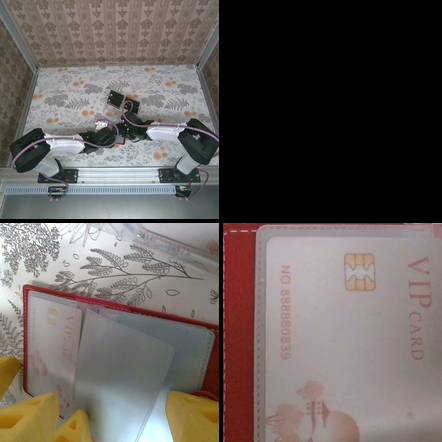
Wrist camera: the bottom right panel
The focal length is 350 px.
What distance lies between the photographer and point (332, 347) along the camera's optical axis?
9.7cm

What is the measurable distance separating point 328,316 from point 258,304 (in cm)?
2.0

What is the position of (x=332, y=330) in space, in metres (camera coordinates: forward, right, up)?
(0.098, 0.000, 0.001)

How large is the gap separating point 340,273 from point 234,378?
43 millimetres

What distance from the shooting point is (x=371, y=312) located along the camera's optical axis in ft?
0.327

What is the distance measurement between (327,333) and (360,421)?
0.026 meters

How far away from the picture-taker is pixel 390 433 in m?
0.091

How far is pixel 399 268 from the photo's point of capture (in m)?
0.104

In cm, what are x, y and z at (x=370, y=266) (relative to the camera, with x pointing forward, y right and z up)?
(10.4, 1.1, 1.9)

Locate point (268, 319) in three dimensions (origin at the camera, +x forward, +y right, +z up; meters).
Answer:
(0.100, -0.018, 0.004)

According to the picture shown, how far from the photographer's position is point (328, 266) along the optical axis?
0.103m

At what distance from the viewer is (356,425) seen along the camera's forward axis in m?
0.092

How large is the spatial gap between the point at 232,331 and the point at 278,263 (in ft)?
0.079

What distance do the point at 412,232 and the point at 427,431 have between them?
61 millimetres

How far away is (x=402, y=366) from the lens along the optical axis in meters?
0.096

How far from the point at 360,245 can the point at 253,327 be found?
40 millimetres

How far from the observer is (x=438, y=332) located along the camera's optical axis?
0.326ft

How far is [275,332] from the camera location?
98 millimetres
